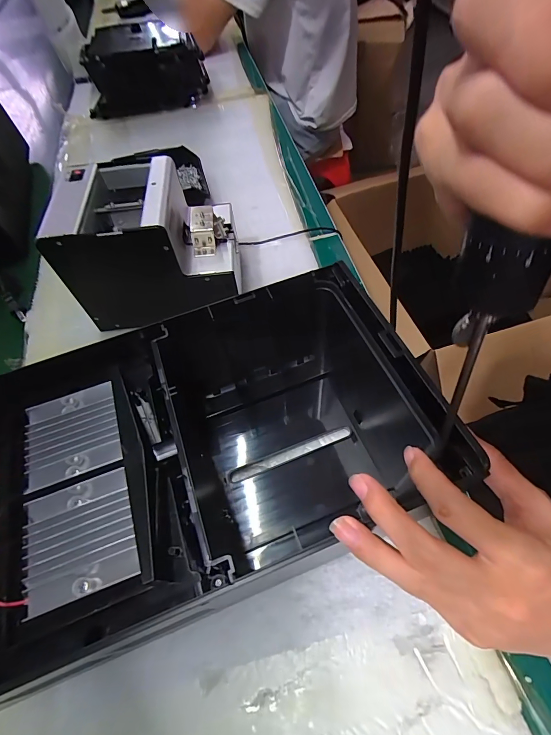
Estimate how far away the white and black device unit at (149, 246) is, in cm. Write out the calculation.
Edge pixels: (36, 243), (237, 243)
Physical size ≈ 23.7 cm
Size in the image = 237 − 36 = 201 px
Focal length ≈ 360 px
Distance = focal length × physical size / size in the image = 360 × 23.7 / 201 = 42.4 cm
